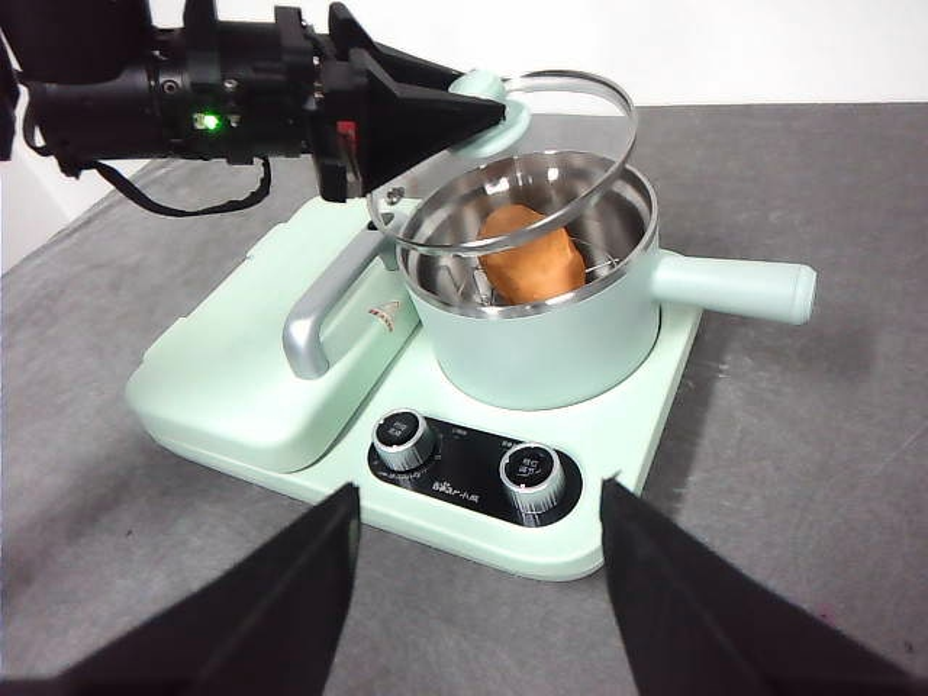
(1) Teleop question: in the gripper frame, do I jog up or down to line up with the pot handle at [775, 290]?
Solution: Shift down.
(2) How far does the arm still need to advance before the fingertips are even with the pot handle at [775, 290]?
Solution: 22.0 centimetres along the approach axis.
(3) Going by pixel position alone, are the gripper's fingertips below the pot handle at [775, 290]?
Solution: Yep.
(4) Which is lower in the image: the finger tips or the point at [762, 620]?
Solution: In the image, the point at [762, 620] appears lower than the finger tips.
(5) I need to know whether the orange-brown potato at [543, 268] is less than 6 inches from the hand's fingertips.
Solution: nope
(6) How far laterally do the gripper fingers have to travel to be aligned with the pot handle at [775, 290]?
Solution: It comes to 15.3 centimetres to the right.
